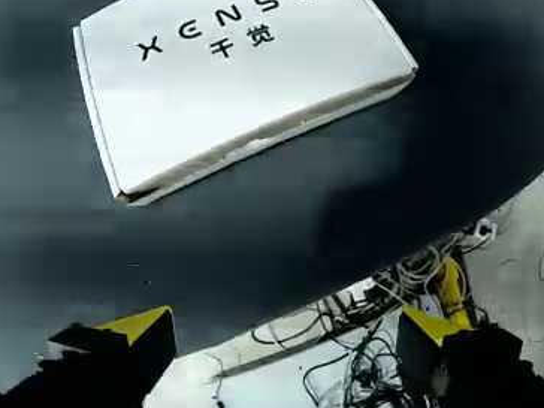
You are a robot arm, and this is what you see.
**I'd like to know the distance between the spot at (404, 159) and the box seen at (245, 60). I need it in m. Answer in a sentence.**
That's roughly 0.126 meters.

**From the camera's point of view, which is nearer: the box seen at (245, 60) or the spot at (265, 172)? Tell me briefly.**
Should be the box seen at (245, 60).

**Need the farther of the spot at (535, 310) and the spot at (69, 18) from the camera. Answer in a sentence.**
The spot at (535, 310) is further away.

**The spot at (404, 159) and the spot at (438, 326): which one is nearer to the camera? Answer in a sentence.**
The spot at (438, 326) is nearer.

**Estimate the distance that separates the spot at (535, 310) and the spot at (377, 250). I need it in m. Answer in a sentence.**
The distance is about 1.404 meters.

